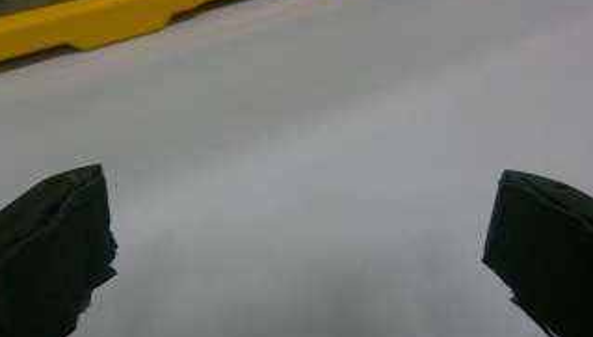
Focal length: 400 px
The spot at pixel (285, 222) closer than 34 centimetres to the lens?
yes
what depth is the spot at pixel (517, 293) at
About 8.9 centimetres from the camera.
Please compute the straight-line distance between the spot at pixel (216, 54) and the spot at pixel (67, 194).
approx 17.0 centimetres
